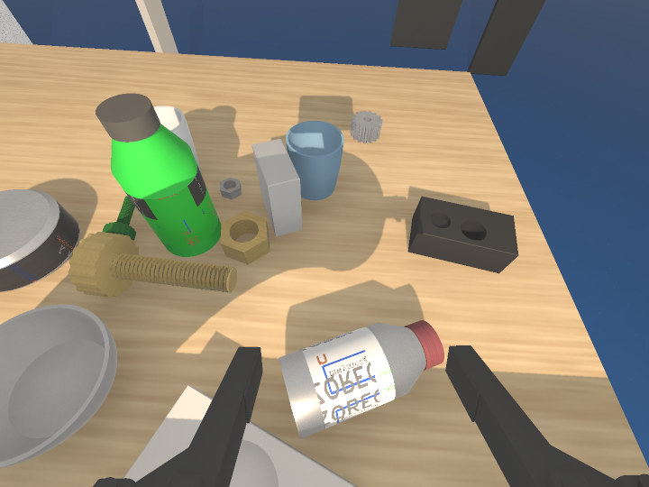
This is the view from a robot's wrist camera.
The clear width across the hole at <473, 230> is 2 centimetres.
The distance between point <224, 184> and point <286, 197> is 10 centimetres.
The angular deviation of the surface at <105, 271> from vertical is 0 deg.
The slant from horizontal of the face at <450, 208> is 0 deg.
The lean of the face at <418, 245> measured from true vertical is 0 deg.
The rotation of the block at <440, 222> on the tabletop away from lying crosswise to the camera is 15 deg.
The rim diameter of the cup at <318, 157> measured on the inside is 5 centimetres.
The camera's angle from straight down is 34 deg.
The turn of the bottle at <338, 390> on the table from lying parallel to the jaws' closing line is 20 deg.
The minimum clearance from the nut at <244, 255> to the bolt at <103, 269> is 2 centimetres.
